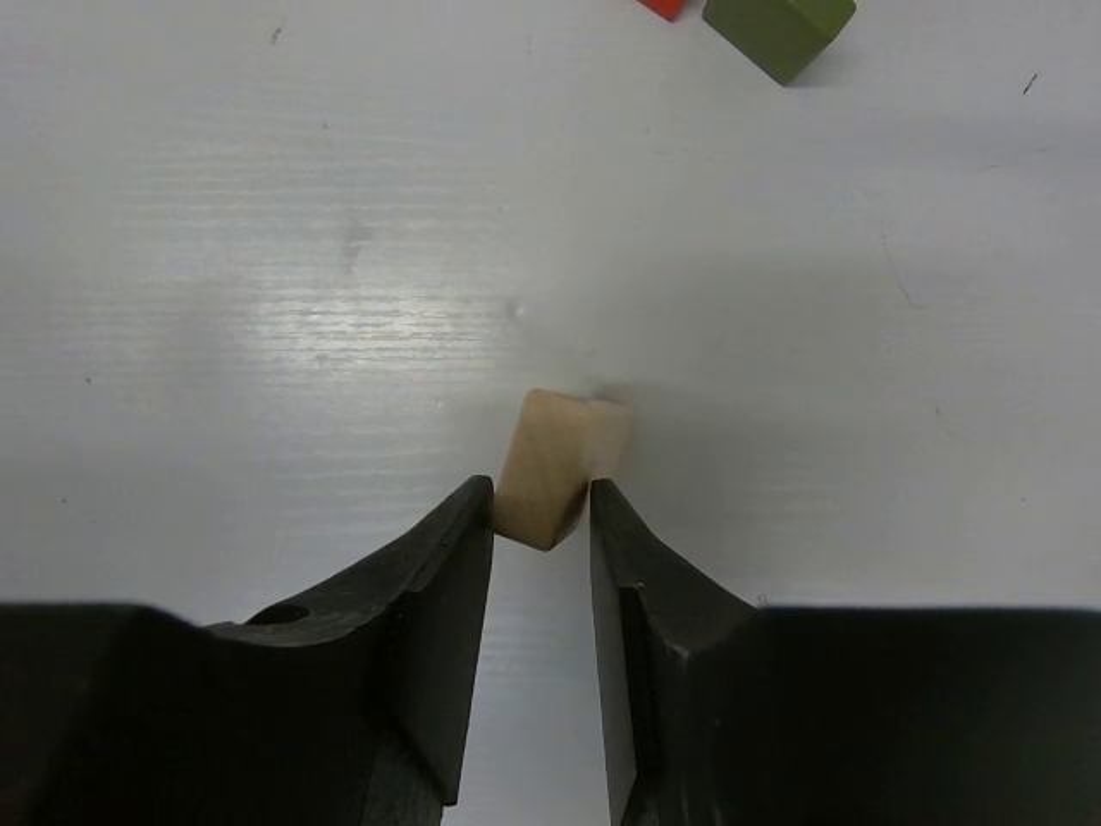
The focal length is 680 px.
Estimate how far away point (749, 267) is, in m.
0.185
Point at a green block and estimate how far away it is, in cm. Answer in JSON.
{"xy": [781, 35], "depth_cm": 16.2}
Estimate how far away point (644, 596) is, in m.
0.082
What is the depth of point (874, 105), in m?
0.182
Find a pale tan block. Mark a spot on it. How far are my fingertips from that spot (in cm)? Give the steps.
Where the fingertips would meet: at (539, 495), depth ≈ 14.9 cm
Pale tan block: at (568, 446), depth ≈ 13.8 cm
Ahead = object depth - fingertip depth = 13.8 - 14.9 = -1.1 cm
Right of the fingertips ≈ 0.6 cm
Down from the fingertips ≈ -1.1 cm
Total distance = √(ahead² + right² + down²) = √((-1.1)² + 0.6² + (-1.1)²) = 1.7 cm
